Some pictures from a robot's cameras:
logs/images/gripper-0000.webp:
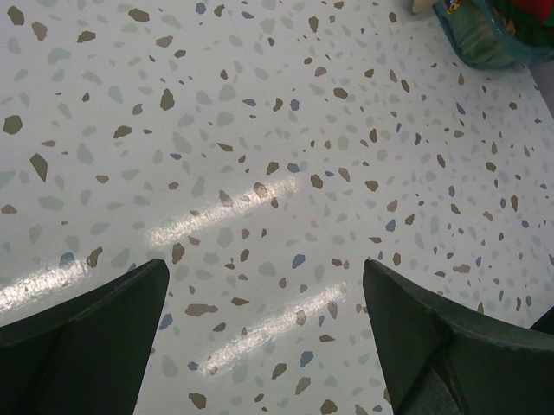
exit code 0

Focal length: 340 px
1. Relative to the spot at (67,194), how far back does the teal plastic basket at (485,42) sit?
The gap is 0.186 metres.
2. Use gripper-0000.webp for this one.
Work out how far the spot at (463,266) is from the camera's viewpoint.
Maybe 0.453 metres.
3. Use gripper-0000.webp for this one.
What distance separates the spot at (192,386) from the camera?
That's 0.314 metres.
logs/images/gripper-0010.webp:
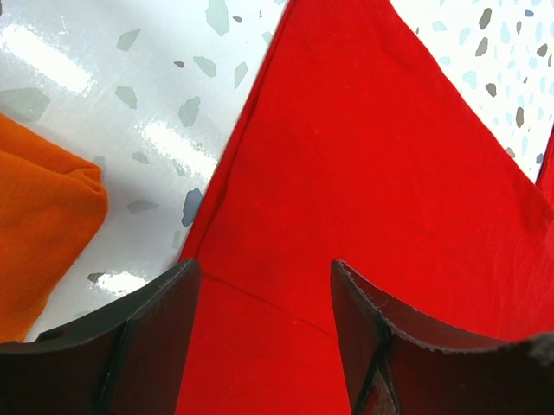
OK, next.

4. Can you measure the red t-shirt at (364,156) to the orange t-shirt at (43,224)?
They're about 0.196 metres apart.
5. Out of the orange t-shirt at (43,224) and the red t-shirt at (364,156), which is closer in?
It's the orange t-shirt.
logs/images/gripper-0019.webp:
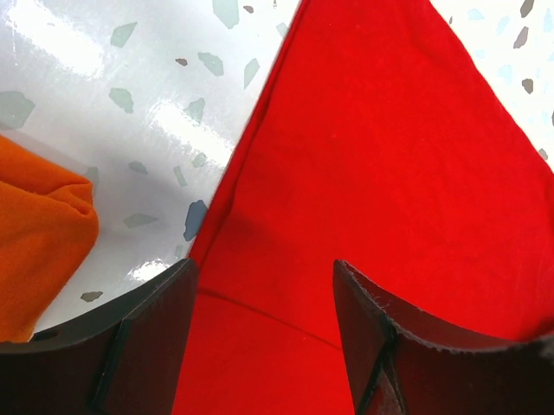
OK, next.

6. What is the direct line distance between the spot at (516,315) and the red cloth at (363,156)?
About 0.295 metres apart.
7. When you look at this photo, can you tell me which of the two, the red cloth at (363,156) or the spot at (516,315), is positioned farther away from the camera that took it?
Farther: the spot at (516,315)
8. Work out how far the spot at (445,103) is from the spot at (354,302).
Roughly 0.189 metres.
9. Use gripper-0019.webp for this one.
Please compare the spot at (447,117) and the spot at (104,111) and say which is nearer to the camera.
Going with the spot at (104,111).
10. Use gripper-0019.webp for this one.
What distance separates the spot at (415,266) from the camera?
Depth: 0.263 metres.
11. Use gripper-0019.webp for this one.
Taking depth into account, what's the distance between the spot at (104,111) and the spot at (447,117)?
About 0.220 metres apart.
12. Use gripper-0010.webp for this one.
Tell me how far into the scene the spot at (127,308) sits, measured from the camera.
Maybe 0.090 metres.
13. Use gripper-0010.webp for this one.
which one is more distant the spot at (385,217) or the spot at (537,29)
I'd go with the spot at (537,29).
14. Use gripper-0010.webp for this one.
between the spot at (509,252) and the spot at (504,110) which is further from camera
The spot at (509,252), I'd say.
